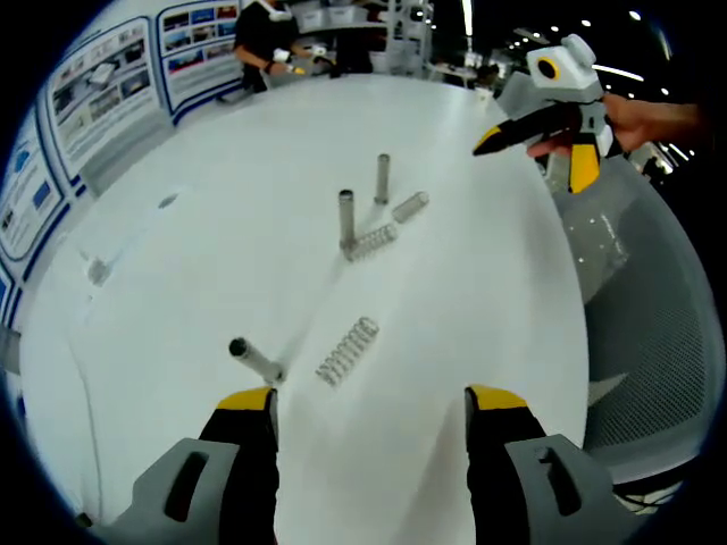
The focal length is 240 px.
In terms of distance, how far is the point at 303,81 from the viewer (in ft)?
3.32

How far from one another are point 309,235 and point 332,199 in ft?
0.21

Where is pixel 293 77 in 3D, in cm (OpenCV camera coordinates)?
(-43.7, -118.7, 101.0)

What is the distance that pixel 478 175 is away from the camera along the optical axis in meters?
0.32

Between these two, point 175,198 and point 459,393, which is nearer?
point 459,393

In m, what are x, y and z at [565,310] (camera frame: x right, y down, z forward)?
(0.200, 0.033, 0.182)

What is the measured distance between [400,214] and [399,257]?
0.173 feet

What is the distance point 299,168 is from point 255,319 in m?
0.23

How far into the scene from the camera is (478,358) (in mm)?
160

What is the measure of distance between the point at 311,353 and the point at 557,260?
281mm

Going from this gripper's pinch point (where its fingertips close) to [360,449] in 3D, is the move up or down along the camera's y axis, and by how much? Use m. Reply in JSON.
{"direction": "down", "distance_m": 0.049}

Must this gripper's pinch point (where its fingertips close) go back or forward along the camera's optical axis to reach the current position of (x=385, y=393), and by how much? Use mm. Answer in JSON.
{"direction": "forward", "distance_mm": 31}

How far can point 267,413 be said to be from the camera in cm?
7.9

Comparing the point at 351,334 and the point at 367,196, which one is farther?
the point at 367,196

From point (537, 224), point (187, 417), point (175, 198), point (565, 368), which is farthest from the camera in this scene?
point (175, 198)

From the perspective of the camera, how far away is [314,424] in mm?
133

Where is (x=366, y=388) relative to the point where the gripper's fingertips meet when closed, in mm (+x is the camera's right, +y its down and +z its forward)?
(-4, 15, 33)

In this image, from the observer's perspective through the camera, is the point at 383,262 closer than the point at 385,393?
No

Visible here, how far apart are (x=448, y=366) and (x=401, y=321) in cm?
4.8

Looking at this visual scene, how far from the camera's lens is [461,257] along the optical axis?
0.22 metres

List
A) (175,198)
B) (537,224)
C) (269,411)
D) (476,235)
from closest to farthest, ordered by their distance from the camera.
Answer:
(269,411), (476,235), (537,224), (175,198)

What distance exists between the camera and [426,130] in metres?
0.43

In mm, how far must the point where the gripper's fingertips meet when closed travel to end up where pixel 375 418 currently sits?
38

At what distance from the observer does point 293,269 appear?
0.20 metres

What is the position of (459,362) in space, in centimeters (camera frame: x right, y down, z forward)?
(6.7, 6.2, 15.9)

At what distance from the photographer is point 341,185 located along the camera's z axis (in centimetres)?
28.3

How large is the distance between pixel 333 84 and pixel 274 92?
0.28m
